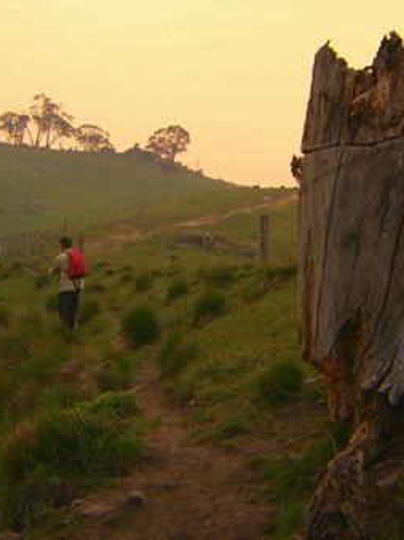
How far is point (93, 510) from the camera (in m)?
6.51
